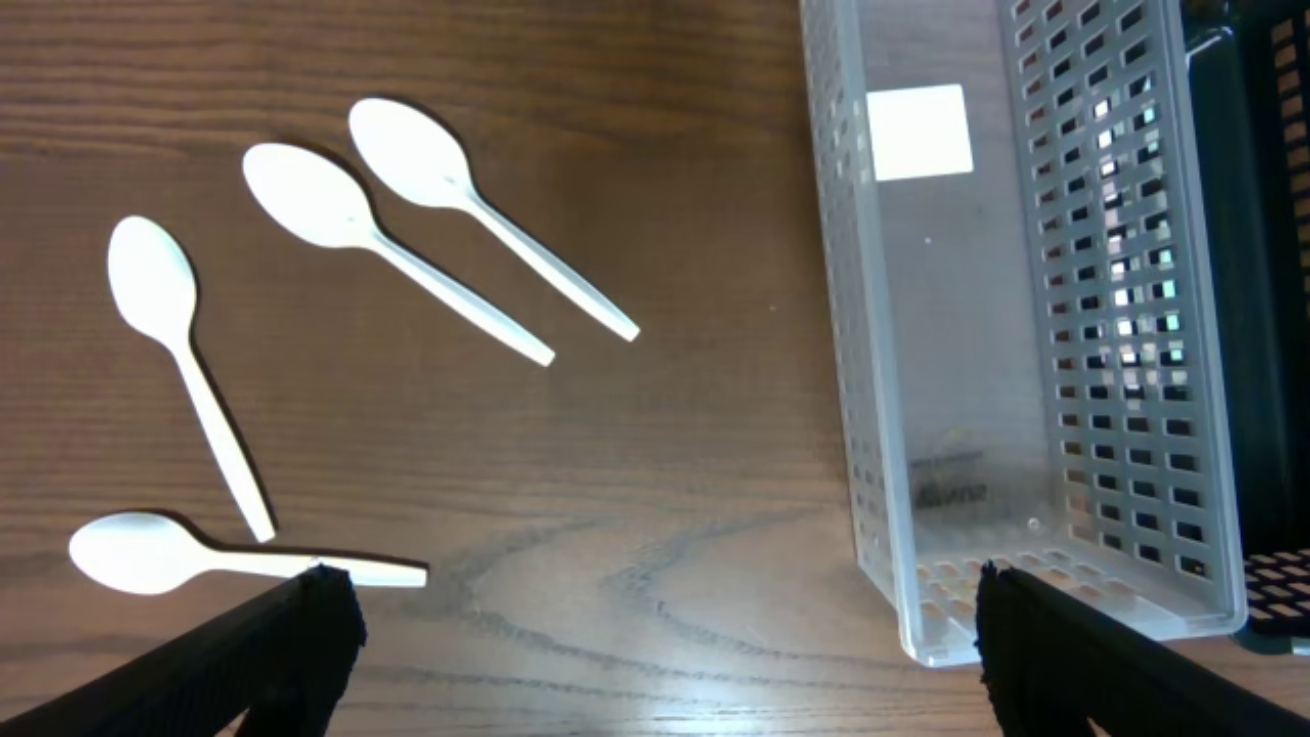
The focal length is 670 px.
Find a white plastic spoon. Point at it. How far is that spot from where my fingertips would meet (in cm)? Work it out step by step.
Where the fingertips would meet: pixel (653, 605), depth ≈ 9.5 cm
White plastic spoon: pixel (308, 191), depth ≈ 31.5 cm
Forward = object depth - fingertip depth = 31.5 - 9.5 = 22.0 cm
Right of the fingertips ≈ -16.7 cm
Down from the fingertips ≈ -11.9 cm
Total distance = √(forward² + right² + down²) = √(22.0² + (-16.7)² + (-11.9)²) = 30.1 cm
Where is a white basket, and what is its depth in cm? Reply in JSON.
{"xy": [1034, 418], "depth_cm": 33.1}
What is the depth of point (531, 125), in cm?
32.5
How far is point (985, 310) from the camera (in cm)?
33.1
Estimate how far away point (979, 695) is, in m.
0.327
